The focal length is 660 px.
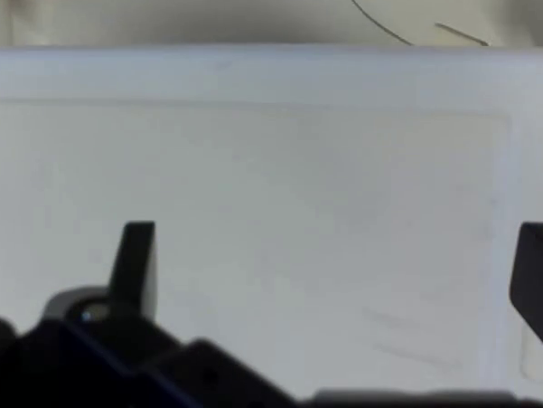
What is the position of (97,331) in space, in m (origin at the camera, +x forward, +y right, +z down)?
(0.109, -0.029, 0.021)

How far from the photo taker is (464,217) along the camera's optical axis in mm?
256

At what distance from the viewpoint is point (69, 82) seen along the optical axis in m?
0.266

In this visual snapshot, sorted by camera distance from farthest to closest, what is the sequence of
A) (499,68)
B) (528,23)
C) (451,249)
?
(528,23)
(451,249)
(499,68)

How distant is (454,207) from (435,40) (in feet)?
0.467

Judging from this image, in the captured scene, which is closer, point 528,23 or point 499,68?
point 499,68

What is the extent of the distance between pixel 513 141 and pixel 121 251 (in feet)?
0.521

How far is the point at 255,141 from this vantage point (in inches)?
10.36

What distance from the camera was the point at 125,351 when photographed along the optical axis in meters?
0.103

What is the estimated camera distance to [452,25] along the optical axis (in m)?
0.360

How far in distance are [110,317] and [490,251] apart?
18.0 centimetres

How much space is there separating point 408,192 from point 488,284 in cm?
4.5

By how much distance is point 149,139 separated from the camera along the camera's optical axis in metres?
0.270

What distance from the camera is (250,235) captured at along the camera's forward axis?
10.93 inches

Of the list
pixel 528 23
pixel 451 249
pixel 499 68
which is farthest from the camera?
pixel 528 23

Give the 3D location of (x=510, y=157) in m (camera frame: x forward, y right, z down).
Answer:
(0.244, 0.084, -0.017)

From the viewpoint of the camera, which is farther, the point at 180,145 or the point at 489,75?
the point at 180,145

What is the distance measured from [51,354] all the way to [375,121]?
16.9 cm

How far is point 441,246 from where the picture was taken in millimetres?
262

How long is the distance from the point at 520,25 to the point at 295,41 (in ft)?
0.387

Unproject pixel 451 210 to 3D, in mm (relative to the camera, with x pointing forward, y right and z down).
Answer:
(256, 67, 2)

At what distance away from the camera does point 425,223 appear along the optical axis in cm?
26.0
